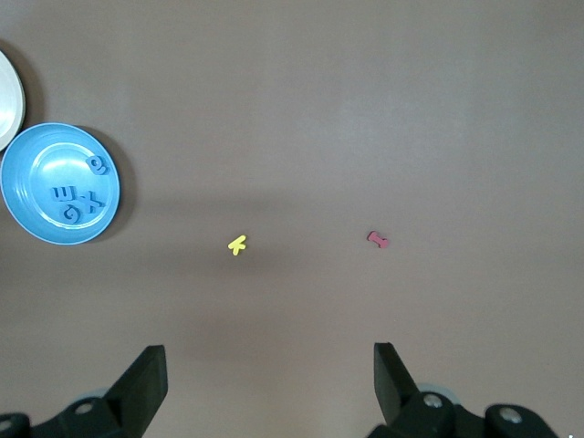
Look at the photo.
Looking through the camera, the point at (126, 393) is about 11.4 centimeters away.
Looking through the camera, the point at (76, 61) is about 55.7 centimeters away.
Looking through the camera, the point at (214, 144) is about 57.0 centimeters away.
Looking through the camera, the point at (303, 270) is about 59.9 centimeters away.
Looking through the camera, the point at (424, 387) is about 62.5 centimeters away.
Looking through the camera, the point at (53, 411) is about 66.7 centimeters away.
